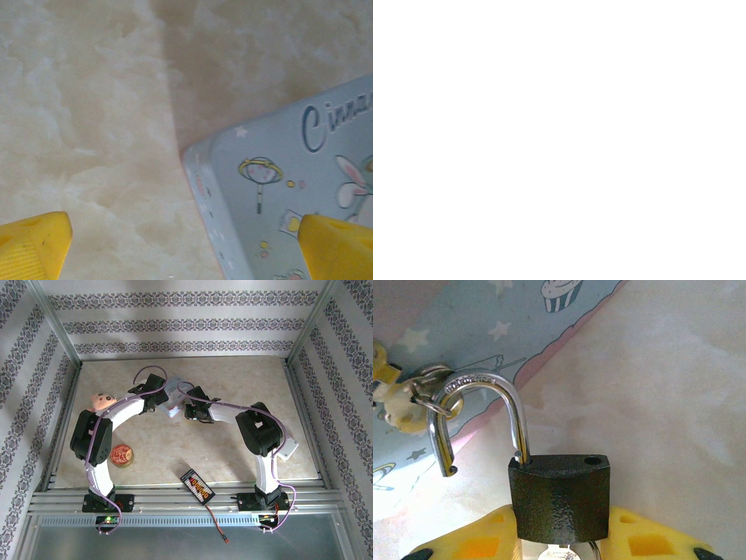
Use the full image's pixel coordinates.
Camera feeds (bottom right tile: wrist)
The pale blue tin located at x=479, y=326 or pixel x=602, y=326, which one's closer? Answer: The pale blue tin located at x=479, y=326.
What distance is the padlock located at x=560, y=499 from the camera at, in centimeters? Round it. Answer: 8 cm.
whether pixel x=567, y=307 is farther from the viewer than pixel x=394, y=396 Answer: Yes.
Please report the distance between the lens and pixel x=616, y=423. Give it in centimeters. Round it. Answer: 10 cm.
